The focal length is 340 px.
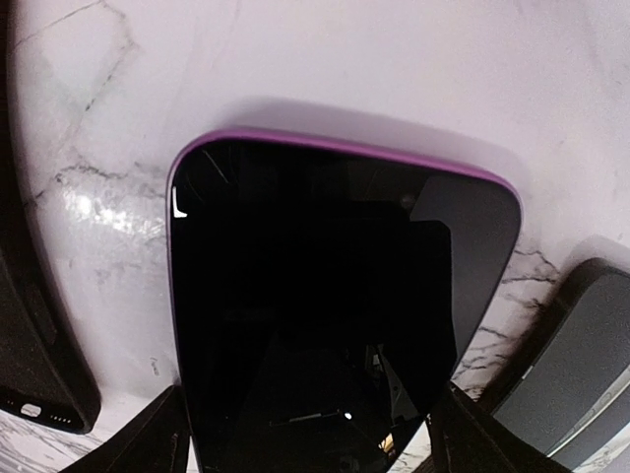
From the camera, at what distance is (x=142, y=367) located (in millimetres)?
88

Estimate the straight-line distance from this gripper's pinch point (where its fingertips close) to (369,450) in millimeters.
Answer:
29

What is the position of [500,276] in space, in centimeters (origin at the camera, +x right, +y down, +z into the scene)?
(4.9, 1.1, 7.6)

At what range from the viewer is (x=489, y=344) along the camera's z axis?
90mm

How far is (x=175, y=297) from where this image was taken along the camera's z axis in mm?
70

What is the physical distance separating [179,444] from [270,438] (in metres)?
0.027

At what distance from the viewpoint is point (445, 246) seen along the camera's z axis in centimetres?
7.1

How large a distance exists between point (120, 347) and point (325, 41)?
0.094 metres

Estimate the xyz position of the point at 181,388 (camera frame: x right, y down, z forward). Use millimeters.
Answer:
(-38, 46, 90)

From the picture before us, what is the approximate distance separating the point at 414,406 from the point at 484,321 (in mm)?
33

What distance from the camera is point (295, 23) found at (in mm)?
55

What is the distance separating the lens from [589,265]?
0.258ft

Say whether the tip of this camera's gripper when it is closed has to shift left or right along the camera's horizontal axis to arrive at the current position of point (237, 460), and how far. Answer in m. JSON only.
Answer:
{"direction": "left", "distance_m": 0.024}

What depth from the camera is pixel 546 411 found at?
0.098m

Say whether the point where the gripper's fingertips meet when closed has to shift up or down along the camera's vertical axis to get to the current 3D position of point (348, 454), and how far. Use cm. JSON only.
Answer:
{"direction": "down", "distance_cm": 2.2}

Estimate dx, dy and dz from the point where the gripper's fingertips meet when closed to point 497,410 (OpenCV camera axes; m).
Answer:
(0.065, 0.009, 0.001)

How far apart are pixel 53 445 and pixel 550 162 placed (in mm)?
228

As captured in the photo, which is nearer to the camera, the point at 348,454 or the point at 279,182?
the point at 279,182

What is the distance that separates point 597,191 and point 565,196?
0.014m

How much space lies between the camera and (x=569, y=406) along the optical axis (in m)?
0.099

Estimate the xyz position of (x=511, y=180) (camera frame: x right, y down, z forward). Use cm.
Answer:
(4.8, -1.3, 7.0)

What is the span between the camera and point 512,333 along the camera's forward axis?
9.0cm

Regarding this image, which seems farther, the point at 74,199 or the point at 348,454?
the point at 348,454

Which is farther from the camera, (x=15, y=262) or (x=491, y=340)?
(x=491, y=340)

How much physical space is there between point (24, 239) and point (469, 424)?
4.66 inches
